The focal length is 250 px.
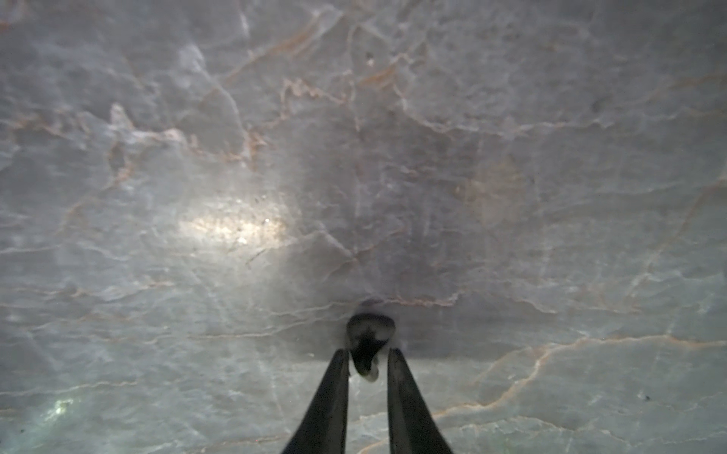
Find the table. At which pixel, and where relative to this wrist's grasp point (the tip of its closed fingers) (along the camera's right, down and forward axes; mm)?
[197, 156], offset (-47, -67, -25)

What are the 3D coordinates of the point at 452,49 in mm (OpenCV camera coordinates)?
(21, -39, 63)

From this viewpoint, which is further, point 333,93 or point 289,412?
point 289,412

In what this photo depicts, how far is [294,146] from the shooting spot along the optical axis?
0.07 metres

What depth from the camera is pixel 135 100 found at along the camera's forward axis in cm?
6.5

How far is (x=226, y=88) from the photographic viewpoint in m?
0.06

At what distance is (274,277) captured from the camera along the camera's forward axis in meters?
0.09

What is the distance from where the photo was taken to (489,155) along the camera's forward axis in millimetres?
72

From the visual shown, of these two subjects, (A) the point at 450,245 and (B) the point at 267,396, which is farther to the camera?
(B) the point at 267,396

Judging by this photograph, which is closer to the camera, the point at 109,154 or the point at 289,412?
the point at 109,154

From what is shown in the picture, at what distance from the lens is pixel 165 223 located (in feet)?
0.25

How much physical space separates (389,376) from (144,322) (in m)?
0.09

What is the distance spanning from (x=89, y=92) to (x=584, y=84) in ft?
0.41

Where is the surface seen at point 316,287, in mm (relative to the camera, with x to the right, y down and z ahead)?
(-17, 21, 87)

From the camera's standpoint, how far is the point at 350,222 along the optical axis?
3.10 inches

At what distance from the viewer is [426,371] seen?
0.343 ft

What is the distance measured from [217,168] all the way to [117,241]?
41 millimetres

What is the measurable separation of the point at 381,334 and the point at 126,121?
0.314 feet

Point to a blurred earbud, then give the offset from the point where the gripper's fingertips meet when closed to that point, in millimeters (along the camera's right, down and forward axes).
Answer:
(370,327), offset (1, -15, -4)
